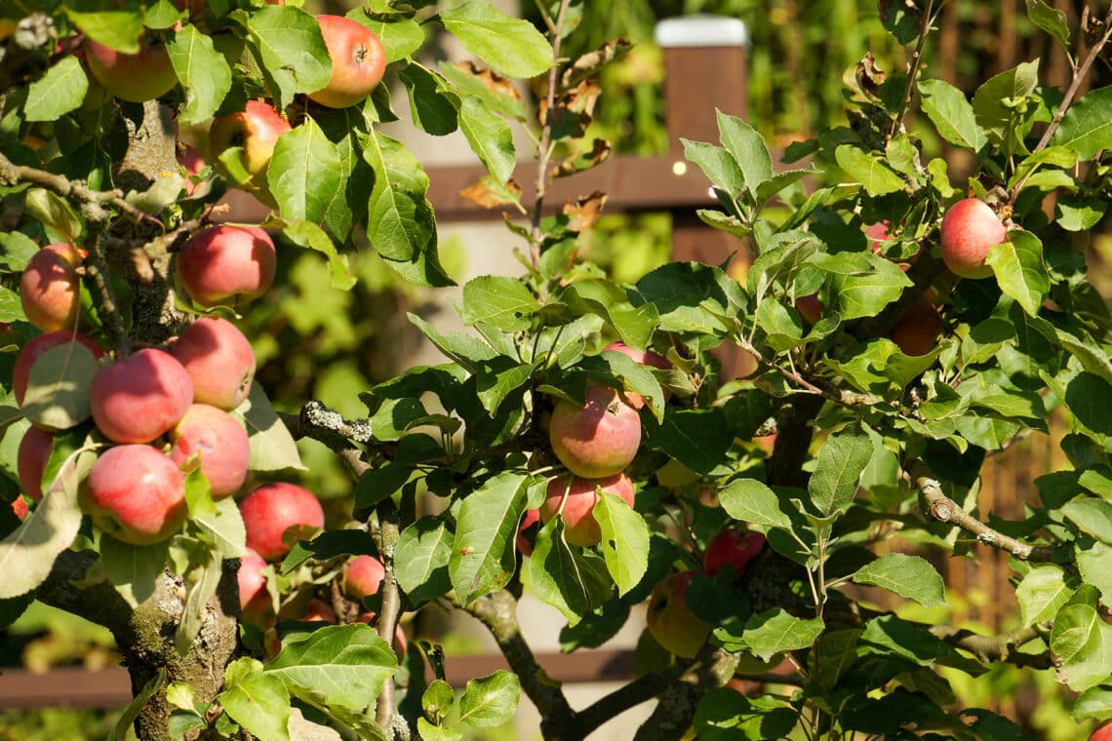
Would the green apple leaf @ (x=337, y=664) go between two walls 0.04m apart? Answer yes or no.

no

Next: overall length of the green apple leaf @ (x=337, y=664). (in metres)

approximately 0.09m

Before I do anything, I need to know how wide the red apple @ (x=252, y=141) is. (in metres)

approximately 0.06m

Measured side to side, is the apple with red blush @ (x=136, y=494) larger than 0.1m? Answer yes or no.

no

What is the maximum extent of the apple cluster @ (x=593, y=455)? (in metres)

approximately 0.15m

